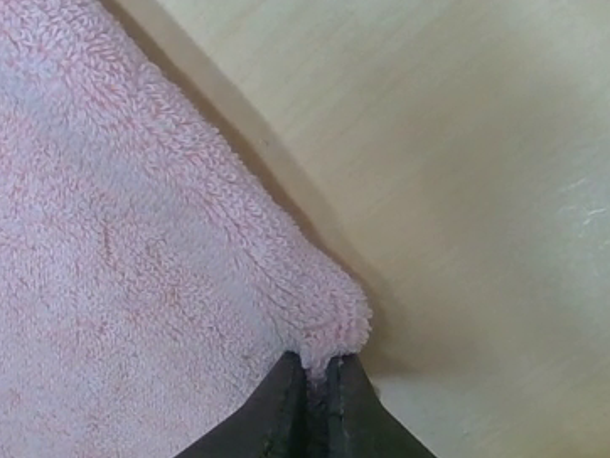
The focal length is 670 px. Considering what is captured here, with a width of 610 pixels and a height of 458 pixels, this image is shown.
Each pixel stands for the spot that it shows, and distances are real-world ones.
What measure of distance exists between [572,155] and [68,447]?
0.426ft

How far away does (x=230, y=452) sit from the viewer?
86 millimetres

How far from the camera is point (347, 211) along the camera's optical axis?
0.137 m

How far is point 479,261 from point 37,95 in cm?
9.2

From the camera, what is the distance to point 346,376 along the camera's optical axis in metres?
0.120

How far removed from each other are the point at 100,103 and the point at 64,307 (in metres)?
0.046

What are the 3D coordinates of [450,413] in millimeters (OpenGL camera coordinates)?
(33, -42, -149)

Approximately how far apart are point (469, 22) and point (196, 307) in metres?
0.078

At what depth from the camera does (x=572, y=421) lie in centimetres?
14.5

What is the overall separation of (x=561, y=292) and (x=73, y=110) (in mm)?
104

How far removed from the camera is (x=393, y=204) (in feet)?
0.444

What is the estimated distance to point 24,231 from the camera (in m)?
0.141

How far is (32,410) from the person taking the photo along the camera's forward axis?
0.155m

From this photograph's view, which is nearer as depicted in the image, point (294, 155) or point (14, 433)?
point (294, 155)

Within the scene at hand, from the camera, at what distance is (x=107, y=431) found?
155mm

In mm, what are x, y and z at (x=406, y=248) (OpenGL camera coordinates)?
(21, -4, -138)

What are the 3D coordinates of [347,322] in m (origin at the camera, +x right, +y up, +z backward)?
(0.009, -0.019, -0.137)

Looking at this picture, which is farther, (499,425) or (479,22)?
(499,425)

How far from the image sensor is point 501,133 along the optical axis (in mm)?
128

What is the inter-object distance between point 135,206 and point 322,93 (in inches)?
1.70
